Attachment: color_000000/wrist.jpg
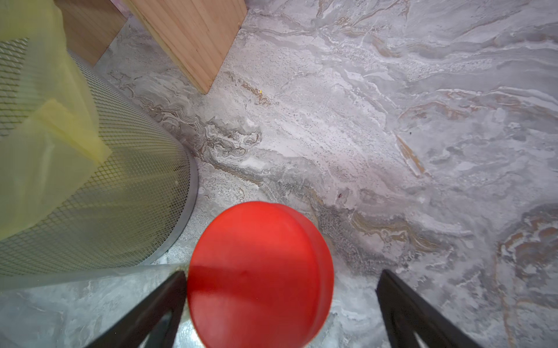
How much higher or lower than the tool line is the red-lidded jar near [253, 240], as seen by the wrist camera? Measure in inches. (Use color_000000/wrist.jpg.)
0.8 inches up.
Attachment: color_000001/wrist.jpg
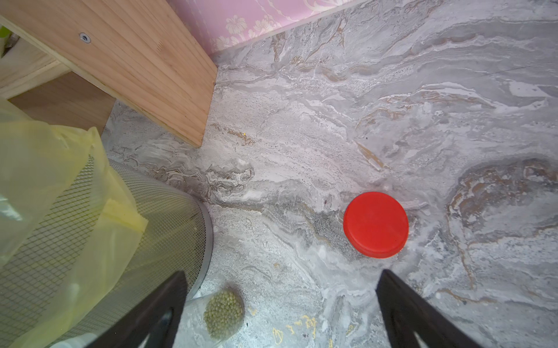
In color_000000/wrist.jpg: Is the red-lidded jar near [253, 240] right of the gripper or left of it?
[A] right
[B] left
B
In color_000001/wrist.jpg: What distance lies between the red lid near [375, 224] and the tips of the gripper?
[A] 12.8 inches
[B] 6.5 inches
B
